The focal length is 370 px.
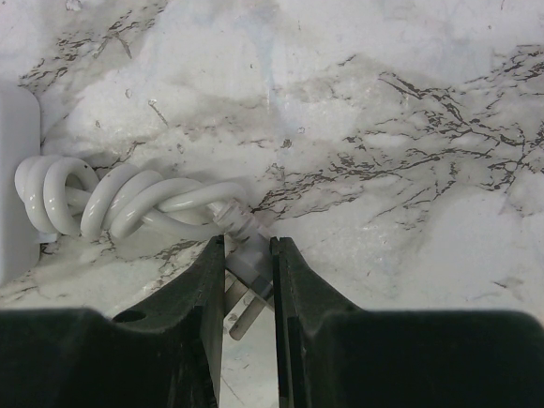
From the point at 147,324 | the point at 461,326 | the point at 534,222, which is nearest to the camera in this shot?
the point at 461,326

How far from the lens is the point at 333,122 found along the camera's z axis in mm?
158

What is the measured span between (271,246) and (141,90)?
0.085 m

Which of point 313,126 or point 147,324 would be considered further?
point 313,126

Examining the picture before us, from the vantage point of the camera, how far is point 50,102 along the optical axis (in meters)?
0.153

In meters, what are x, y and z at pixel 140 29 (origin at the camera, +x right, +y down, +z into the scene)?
(-0.054, -0.071, 0.148)

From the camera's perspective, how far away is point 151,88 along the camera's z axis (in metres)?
0.153

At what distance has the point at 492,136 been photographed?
0.527 ft

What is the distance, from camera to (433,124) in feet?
0.521

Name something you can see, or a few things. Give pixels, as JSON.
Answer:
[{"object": "coiled white cord", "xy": [138, 205]}]

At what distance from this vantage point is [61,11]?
14.6 centimetres

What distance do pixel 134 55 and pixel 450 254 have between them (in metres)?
0.165

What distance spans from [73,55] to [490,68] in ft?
0.575

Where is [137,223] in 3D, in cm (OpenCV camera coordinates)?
(-5.1, 0.7, 13.9)

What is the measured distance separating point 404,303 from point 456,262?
3.1cm

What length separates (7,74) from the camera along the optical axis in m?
0.150

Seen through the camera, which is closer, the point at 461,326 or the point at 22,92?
the point at 461,326

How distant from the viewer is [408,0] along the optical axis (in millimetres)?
149
